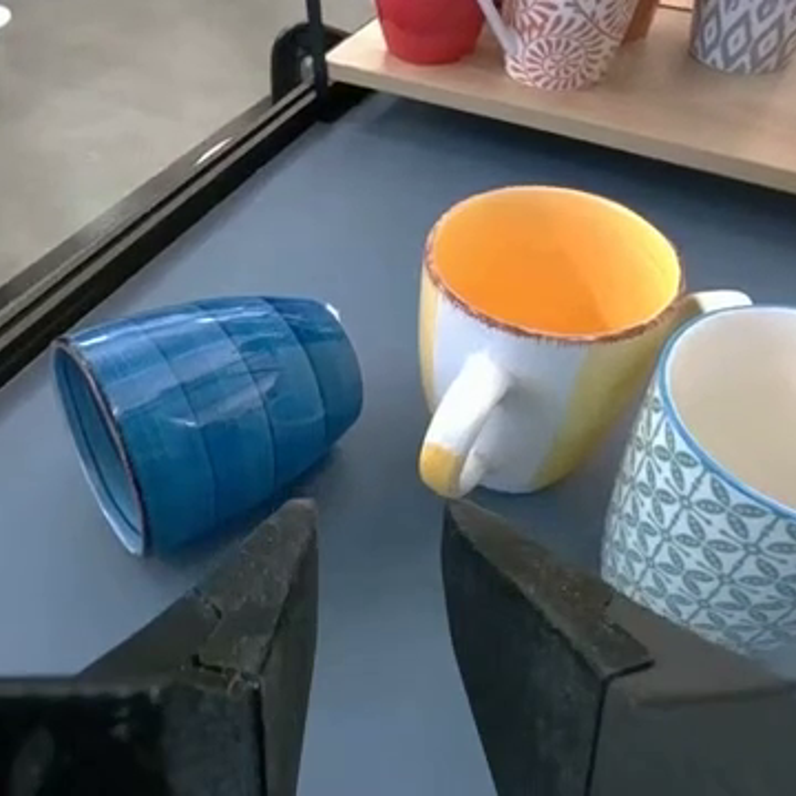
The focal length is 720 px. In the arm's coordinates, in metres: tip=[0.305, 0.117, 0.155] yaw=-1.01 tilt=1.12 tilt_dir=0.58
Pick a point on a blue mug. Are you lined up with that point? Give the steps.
Blue mug: at (211, 421)
Going straight down, the gripper lands: below the image
Gap right in the image ~ -0.048 m
Gap up in the image ~ 0.100 m
Image right, in the arm's axes = (cos(yaw), sin(yaw)) = (cos(-1.01), sin(-1.01)) = (0.532, -0.847)
Image up, in the arm's axes = (-sin(yaw), cos(yaw)) = (0.847, 0.532)
Move = gap right * image right + gap up * image up = -0.048 * (0.532, -0.847) + 0.100 * (0.847, 0.532) = (0.059, 0.094) m
Goal = tip + move = (0.305, 0.117) + (0.059, 0.094) = (0.364, 0.211) m
Length of the move = sqrt(0.059**2 + 0.094**2) = 0.111 m
Lined up (within 0.02 m)? 0.111 >= 0.02, so no
